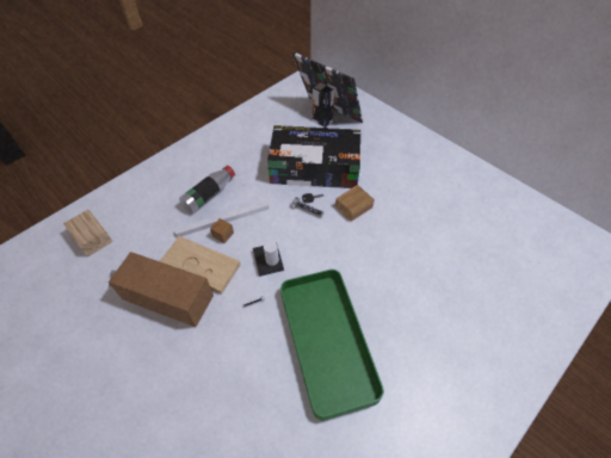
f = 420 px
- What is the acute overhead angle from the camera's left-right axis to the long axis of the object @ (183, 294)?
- Roughly 21 deg.
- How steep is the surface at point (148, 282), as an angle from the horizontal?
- Roughly 0 deg.
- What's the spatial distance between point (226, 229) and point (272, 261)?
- Roughly 120 mm.
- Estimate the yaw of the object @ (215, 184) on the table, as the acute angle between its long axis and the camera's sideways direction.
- Roughly 50 deg.
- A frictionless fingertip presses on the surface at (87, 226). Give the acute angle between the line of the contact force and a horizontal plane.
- Roughly 90 deg.
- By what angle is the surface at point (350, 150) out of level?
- Roughly 0 deg.
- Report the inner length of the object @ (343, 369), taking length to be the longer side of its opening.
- Roughly 240 mm.
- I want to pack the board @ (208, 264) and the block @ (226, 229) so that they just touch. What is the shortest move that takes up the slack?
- Roughly 29 mm.
